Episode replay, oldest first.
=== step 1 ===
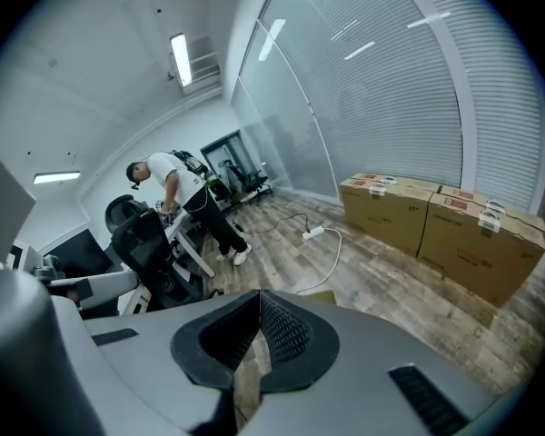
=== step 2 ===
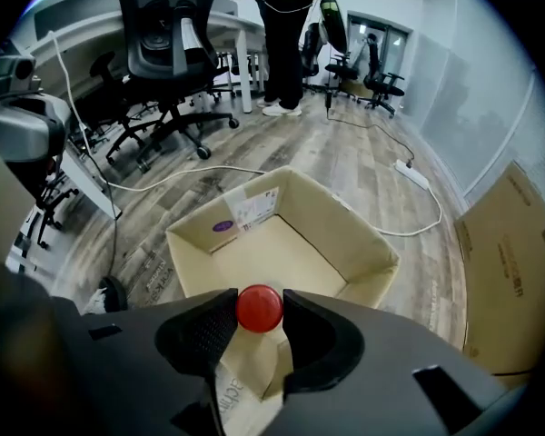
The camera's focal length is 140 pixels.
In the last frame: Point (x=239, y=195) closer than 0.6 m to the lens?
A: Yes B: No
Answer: A
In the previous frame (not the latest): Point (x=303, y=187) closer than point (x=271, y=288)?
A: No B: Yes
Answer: A
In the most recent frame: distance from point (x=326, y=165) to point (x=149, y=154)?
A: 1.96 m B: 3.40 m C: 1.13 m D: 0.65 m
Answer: C
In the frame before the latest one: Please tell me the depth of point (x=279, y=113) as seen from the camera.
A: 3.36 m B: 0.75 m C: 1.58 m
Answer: C
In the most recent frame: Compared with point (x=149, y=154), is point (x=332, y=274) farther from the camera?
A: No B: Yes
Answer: A
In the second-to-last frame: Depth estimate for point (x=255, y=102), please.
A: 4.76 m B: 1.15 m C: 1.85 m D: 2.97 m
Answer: C
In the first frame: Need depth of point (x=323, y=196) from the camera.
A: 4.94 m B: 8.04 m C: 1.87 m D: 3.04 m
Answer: C
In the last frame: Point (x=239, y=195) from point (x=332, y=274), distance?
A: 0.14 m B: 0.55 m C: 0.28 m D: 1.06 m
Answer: C
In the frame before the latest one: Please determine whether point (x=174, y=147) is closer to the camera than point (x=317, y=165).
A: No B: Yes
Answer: A
